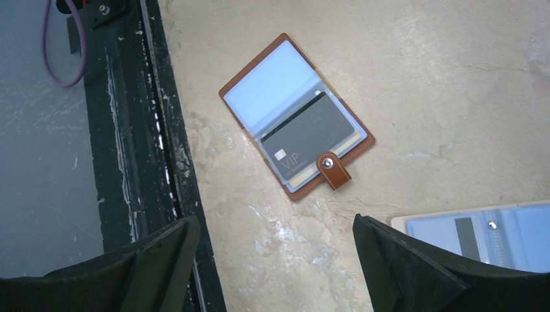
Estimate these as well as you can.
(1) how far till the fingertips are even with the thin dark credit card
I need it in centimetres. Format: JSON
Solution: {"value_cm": 13.6}
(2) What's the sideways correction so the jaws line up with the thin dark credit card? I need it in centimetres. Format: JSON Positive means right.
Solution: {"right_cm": 3.9}
